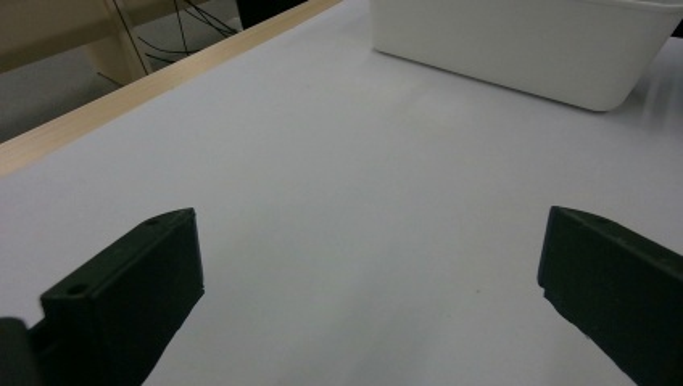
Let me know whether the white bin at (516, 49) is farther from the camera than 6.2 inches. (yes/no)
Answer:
Yes
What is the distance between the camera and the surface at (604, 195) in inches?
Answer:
The estimated depth of the surface at (604, 195) from the camera is 10.1 inches.
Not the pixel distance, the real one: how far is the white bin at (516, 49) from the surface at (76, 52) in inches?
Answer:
The direct distance between the white bin at (516, 49) and the surface at (76, 52) works out to 96.2 inches.
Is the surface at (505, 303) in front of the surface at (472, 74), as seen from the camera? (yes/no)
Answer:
Yes
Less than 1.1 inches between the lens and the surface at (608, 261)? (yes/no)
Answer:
No
